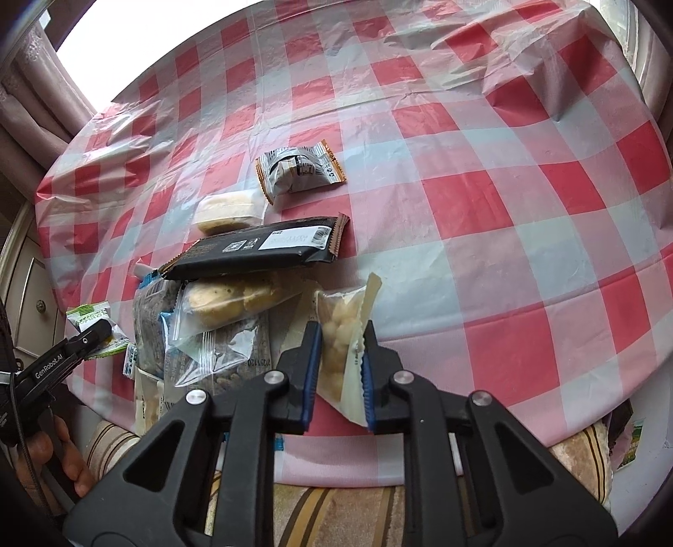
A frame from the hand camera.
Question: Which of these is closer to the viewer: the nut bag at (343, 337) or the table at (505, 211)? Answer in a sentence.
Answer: Of the nut bag at (343, 337) and the table at (505, 211), the shallower in depth is the nut bag.

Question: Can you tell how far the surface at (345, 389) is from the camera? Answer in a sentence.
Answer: The distance between the lens and the surface at (345, 389) is 4.1 in.

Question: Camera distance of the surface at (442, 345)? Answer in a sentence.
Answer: From where the picture was taken, the surface at (442, 345) is about 5.2 in away.

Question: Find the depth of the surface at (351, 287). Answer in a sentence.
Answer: In camera coordinates, the surface at (351, 287) has a depth of 6.3 in.

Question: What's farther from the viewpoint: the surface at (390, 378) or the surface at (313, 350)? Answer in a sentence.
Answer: Seen from the camera, of the surface at (390, 378) and the surface at (313, 350) the further one is the surface at (313, 350).

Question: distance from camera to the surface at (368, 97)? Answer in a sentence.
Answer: Relative to the camera, the surface at (368, 97) sits at a depth of 10.0 in.

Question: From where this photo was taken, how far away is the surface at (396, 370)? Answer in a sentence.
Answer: The estimated depth of the surface at (396, 370) from the camera is 3.3 in.

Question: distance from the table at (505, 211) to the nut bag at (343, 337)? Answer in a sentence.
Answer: The actual distance between the table at (505, 211) and the nut bag at (343, 337) is close to 5.6 in.

